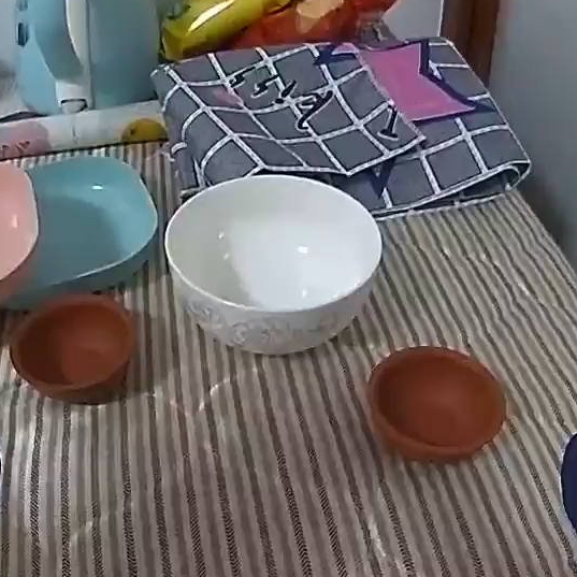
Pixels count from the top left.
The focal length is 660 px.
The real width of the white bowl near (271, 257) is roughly 0.117 m.
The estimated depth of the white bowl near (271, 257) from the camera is 0.413 m.
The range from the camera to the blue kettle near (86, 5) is 0.524 m.
